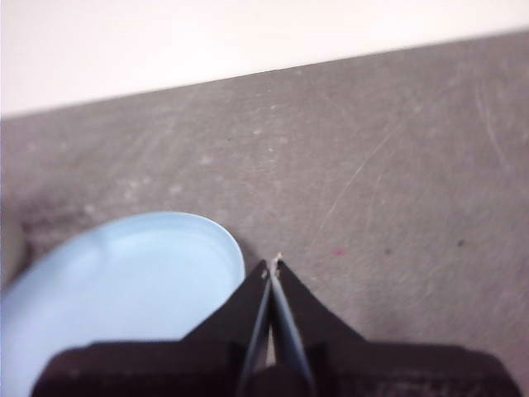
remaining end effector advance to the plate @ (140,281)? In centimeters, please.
15.0
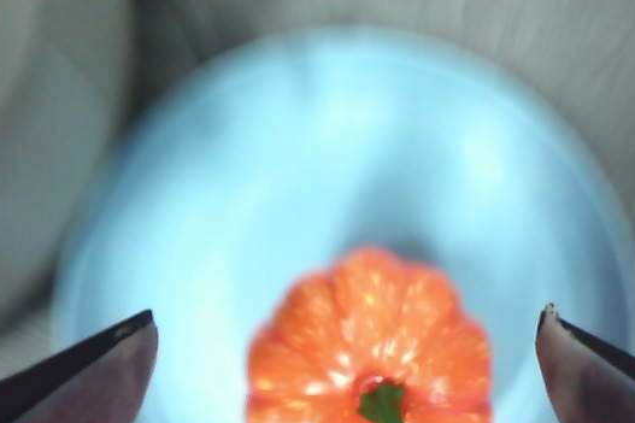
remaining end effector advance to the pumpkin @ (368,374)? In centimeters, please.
1.2
